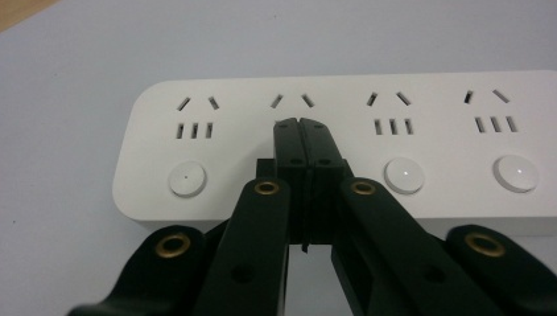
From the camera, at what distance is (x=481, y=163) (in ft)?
0.37

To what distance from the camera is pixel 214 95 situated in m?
0.13

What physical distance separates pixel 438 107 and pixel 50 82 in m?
0.23

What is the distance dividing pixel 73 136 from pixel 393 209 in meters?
0.18

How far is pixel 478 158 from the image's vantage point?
11.3cm

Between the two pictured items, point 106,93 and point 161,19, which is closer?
point 106,93

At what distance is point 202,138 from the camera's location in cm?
12.2

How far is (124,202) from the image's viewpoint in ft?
0.36

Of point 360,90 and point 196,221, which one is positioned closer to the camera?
point 196,221

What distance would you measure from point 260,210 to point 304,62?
134 mm

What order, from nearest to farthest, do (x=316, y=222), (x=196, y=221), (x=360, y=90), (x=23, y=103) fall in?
(x=316, y=222) < (x=196, y=221) < (x=360, y=90) < (x=23, y=103)

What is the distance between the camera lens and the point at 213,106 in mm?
130

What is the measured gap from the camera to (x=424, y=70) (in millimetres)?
172

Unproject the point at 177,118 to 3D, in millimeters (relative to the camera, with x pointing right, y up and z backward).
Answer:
(-45, 18, -127)

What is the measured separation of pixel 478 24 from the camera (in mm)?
187

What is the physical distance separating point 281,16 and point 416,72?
0.10m

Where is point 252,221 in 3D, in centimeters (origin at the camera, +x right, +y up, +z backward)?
(-0.6, -1.4, -6.5)

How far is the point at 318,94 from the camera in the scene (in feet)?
0.43

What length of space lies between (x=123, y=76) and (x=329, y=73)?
13.1 centimetres

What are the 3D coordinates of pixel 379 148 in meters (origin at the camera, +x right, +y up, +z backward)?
(0.041, 0.004, -0.117)

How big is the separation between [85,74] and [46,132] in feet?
0.15

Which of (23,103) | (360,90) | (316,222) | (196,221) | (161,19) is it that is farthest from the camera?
(161,19)

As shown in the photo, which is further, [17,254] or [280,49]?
[280,49]
